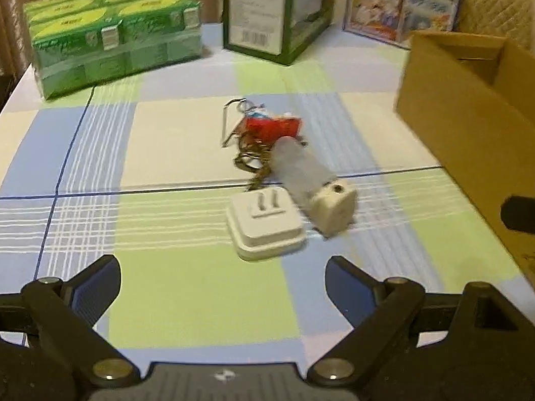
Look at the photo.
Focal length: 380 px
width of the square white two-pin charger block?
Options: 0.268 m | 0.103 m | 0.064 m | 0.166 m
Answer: 0.064 m
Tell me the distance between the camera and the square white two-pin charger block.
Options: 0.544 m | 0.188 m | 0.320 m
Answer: 0.320 m
